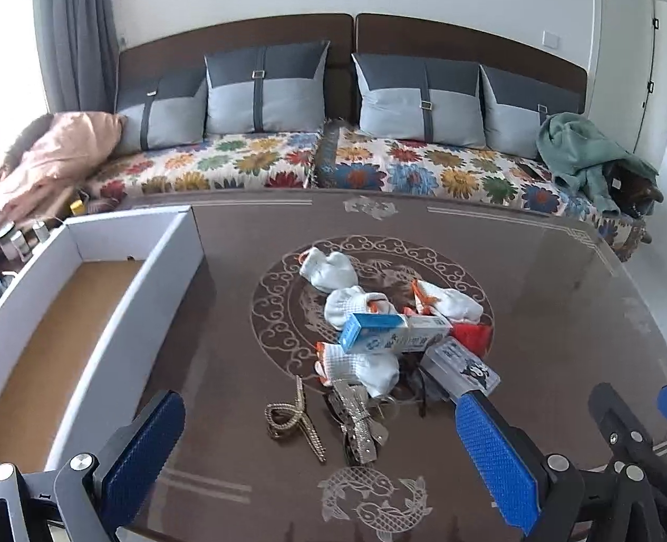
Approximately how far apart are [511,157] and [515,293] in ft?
3.50

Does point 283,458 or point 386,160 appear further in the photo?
point 386,160

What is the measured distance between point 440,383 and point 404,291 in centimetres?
18.1

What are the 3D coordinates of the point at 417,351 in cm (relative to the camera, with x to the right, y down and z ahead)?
(10.4, 9.7, 38.0)

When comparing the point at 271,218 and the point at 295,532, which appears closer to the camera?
the point at 295,532

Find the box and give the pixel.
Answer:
(152, 302)

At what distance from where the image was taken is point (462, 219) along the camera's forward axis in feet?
2.21

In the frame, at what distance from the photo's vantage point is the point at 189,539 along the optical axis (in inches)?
8.60

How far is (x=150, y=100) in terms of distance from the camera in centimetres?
123.8

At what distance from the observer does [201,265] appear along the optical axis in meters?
0.54

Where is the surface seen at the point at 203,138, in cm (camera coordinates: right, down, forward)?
(-58.7, -62.4, 133.5)

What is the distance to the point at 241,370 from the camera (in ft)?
1.26

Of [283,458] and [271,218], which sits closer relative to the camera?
[283,458]

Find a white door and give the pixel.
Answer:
(637, 39)

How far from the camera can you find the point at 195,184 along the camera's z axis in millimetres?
1026

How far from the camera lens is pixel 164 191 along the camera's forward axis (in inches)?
40.84

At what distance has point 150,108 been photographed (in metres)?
1.24

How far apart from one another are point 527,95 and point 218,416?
1.70 metres

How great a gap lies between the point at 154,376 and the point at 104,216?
0.34 m
